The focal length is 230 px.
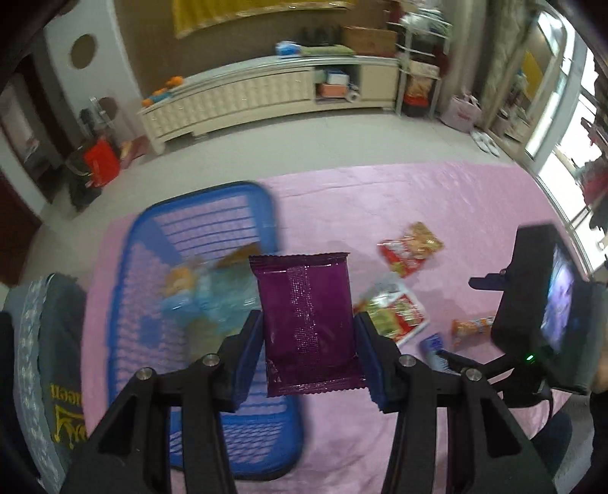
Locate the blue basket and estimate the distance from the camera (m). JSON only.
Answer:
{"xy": [144, 258], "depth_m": 0.218}

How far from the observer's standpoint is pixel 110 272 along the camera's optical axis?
324 mm

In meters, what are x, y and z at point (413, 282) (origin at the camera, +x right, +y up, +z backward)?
(0.144, -0.037, -0.294)

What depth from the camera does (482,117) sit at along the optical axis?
1.188m

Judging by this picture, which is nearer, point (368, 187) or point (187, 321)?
point (187, 321)

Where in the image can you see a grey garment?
(46, 361)

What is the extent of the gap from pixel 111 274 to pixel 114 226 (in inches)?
5.21

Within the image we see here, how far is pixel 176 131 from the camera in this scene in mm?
1171

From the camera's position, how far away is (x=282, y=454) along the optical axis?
0.381 ft

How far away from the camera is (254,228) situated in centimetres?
26.5

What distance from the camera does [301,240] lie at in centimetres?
33.7

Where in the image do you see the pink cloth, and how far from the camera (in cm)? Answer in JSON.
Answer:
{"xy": [437, 213], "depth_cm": 35.4}

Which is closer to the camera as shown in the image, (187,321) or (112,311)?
(112,311)

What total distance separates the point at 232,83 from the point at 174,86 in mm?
390

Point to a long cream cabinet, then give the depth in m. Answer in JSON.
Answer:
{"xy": [243, 99], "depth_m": 1.124}

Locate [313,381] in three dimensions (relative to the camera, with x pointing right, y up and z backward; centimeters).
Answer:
(0.2, -6.1, -10.1)

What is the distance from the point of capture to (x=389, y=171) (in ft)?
1.333

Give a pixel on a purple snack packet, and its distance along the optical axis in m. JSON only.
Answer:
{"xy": [308, 323], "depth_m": 0.106}

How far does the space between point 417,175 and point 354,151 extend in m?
0.810

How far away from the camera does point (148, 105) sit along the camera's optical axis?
96.3 centimetres

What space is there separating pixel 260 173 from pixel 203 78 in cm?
73.8

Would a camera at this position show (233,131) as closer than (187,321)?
No
